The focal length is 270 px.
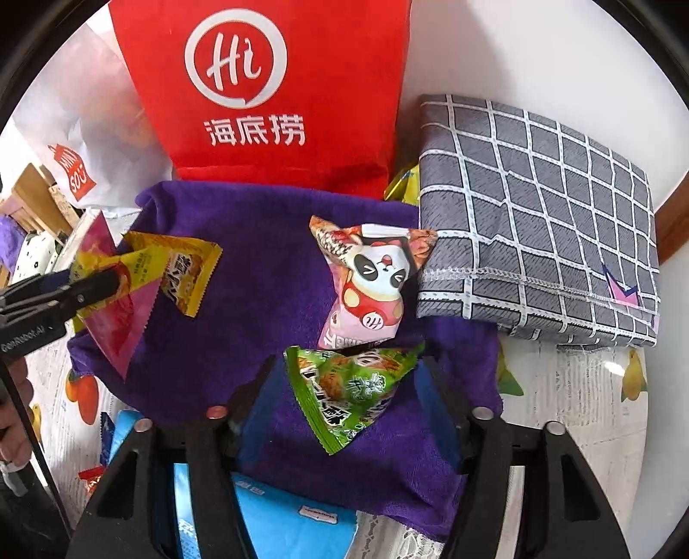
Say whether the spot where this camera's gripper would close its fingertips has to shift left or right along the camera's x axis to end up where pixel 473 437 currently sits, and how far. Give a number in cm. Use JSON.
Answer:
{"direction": "right", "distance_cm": 3.4}

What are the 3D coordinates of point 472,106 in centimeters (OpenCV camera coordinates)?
(12.1, -18.6, 19.5)

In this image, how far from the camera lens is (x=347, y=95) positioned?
13.8cm

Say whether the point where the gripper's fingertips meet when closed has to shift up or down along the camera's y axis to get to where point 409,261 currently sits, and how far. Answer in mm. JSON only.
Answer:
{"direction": "up", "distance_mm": 55}

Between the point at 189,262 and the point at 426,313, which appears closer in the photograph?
the point at 426,313

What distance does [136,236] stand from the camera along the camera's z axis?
0.508 ft

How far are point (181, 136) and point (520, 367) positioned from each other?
35.7cm

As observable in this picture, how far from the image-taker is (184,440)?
2.38 inches

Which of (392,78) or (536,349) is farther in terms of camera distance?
(536,349)

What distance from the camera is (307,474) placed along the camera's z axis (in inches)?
5.25

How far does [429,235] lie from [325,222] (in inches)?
2.67

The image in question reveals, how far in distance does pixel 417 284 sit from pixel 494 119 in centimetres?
19.2

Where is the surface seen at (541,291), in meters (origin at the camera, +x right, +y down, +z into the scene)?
(0.134, -0.001, 0.152)

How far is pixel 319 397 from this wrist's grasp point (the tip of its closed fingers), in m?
0.03

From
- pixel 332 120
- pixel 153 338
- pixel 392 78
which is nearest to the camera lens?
pixel 392 78

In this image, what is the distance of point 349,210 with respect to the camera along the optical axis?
208 millimetres

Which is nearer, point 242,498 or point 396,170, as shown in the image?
point 242,498

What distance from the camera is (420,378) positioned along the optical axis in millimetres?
98

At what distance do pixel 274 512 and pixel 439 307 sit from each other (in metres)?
0.15

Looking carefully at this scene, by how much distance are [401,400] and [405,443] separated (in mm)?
30

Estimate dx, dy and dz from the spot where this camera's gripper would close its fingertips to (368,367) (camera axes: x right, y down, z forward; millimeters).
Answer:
(9, 4, 9)

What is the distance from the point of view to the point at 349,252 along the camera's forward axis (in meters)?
0.15

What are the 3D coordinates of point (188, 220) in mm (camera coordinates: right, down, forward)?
(-169, -76, 234)

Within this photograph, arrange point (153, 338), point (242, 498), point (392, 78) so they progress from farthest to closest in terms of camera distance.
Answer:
point (153, 338) → point (392, 78) → point (242, 498)

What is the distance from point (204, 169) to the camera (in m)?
0.21

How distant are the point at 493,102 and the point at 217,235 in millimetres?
310

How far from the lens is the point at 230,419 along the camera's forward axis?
6.8 cm
